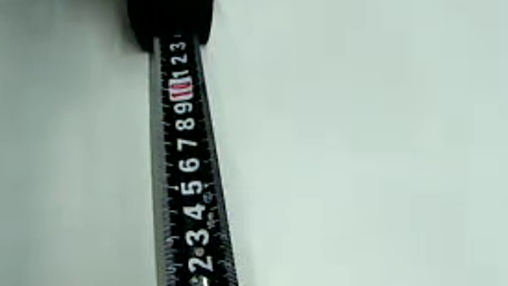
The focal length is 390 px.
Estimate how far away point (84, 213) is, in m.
0.151
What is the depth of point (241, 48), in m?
0.205
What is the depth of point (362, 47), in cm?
20.2
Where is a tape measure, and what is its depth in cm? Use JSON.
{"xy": [200, 283], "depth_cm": 12.1}
